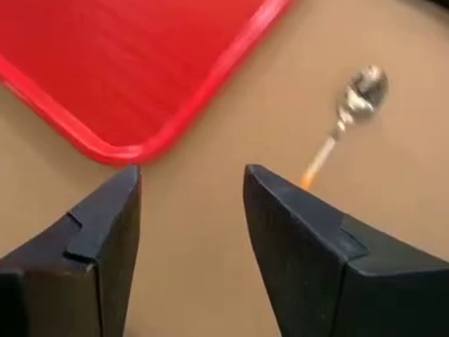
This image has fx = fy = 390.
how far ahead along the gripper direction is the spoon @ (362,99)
9.8 in.
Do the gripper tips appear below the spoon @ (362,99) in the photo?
Yes.
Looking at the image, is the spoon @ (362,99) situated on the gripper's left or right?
Right.
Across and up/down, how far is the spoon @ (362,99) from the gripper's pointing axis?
Right 6.6 in; down 2.0 in.
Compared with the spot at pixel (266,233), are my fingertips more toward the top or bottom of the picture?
Top.
